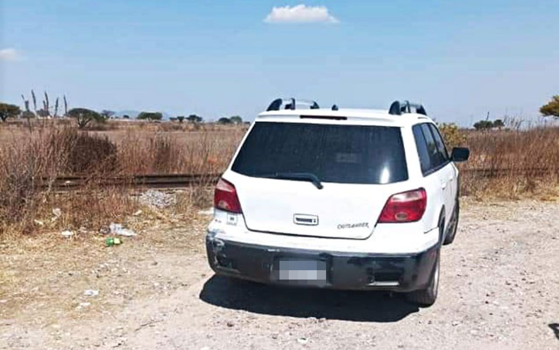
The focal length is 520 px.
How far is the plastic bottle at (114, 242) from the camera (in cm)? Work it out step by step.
Endpoints: (104, 243), (121, 240)
Actual size ≈ 22.5 cm
Size in the image = sqrt((121 - 104)^2 + (243 - 240)^2) = 17 px
Distance = focal length * actual size / size in the image = 520 * 22.5 / 17 = 688.2 cm
